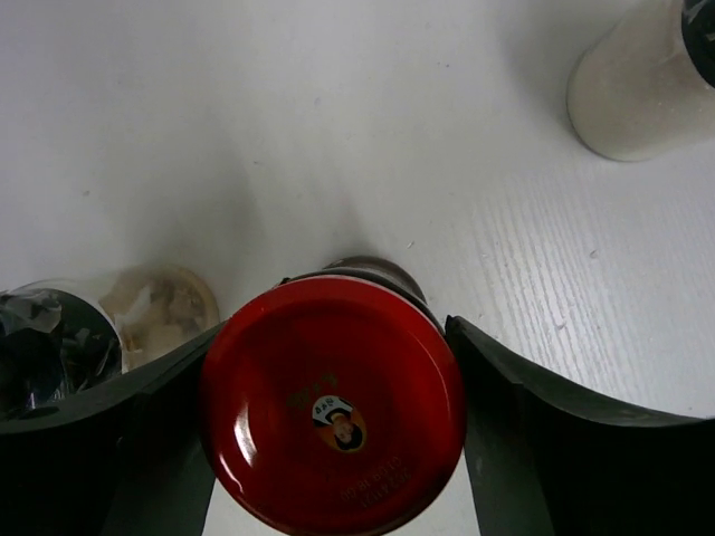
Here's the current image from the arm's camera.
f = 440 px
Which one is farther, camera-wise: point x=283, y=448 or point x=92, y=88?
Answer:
Point x=92, y=88.
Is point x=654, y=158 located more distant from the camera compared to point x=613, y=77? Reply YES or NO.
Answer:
YES.
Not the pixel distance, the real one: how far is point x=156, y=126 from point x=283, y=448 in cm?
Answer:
About 20 centimeters.
